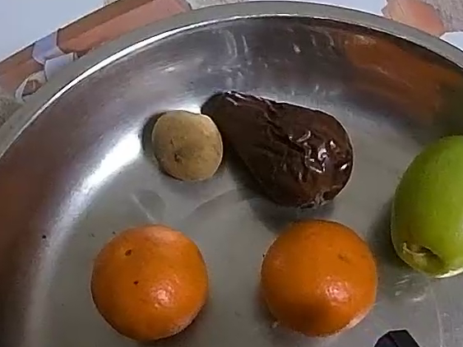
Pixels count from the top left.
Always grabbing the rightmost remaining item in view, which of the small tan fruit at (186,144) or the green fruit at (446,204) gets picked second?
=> the small tan fruit
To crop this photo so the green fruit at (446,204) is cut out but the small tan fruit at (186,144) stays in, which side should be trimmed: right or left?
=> right
